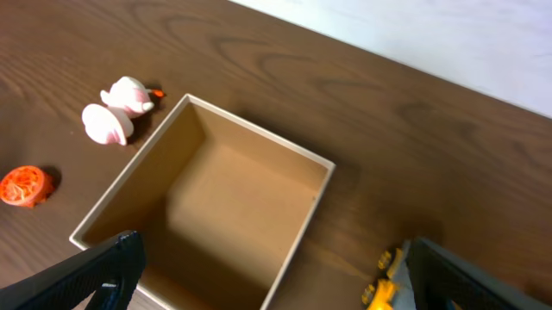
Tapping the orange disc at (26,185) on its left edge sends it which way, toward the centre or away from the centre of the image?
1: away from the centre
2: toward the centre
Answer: 2
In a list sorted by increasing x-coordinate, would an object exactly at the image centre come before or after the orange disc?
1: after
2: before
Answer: 1
